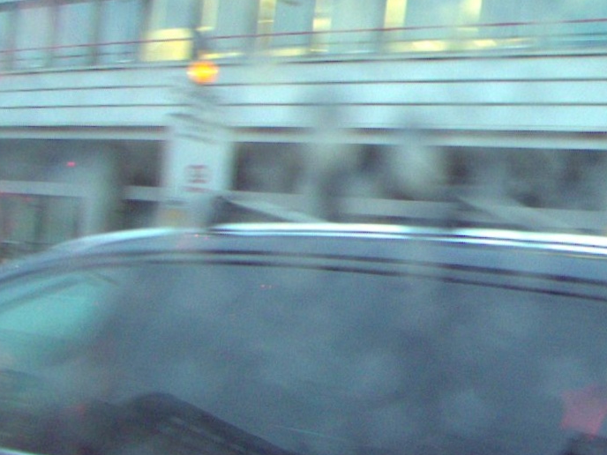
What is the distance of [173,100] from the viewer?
48.8 ft

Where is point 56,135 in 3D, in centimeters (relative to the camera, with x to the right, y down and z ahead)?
(-357, -124, 1469)

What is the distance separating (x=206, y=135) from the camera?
50.2 ft

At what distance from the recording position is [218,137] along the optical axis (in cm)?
1545

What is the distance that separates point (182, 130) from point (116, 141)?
1.00m

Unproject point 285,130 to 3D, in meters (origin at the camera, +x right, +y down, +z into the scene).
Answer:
(-0.21, -1.53, 15.45)

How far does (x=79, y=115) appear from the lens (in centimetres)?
1480

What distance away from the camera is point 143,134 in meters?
14.9

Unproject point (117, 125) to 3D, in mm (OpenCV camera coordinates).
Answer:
(-2738, -1434, 14926)

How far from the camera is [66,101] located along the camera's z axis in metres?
14.7

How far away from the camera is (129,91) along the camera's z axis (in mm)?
14902

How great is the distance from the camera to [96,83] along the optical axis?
48.7ft

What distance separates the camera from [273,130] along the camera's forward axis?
15309 mm
